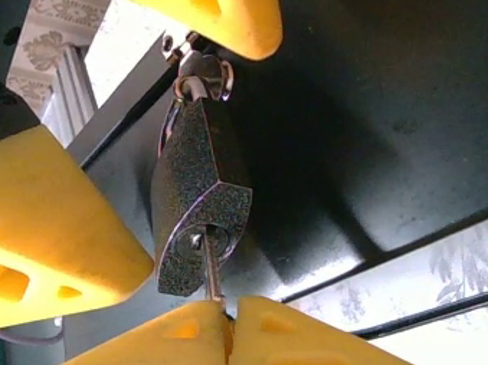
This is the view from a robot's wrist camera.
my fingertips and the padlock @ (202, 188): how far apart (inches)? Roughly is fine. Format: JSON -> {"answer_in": 1}
